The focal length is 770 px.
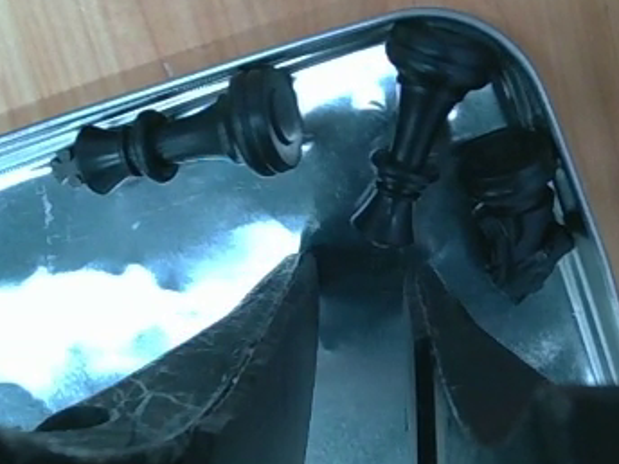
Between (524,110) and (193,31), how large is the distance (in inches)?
2.48

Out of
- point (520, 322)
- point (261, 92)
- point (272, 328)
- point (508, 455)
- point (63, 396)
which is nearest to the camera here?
point (508, 455)

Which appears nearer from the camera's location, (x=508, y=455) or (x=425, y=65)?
(x=508, y=455)

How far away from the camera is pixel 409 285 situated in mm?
131

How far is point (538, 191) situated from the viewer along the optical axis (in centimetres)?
13.5

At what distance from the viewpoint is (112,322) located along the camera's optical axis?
16.5 cm

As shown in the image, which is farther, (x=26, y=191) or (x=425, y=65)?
(x=26, y=191)

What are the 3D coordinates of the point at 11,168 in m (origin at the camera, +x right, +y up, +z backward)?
(-0.058, 0.013, -0.157)

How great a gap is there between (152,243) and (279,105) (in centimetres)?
4.3

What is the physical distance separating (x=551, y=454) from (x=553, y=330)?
0.121 meters

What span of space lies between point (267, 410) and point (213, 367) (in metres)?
0.013

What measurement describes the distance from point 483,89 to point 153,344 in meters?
0.085

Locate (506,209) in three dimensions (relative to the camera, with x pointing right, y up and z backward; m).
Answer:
(0.036, 0.004, -0.138)

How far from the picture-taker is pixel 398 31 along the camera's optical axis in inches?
5.18

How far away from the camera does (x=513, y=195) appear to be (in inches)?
5.34

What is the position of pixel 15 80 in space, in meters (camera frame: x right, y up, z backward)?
(-0.056, 0.029, -0.152)

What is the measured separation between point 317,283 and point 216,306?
22 millimetres

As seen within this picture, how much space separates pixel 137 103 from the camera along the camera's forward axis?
0.149 m

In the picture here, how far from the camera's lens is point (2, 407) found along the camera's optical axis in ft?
0.575

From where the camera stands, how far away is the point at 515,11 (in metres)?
0.135

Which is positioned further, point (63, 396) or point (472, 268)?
point (63, 396)

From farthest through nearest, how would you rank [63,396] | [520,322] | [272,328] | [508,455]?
[63,396]
[520,322]
[272,328]
[508,455]

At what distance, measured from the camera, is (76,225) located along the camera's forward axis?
0.159m
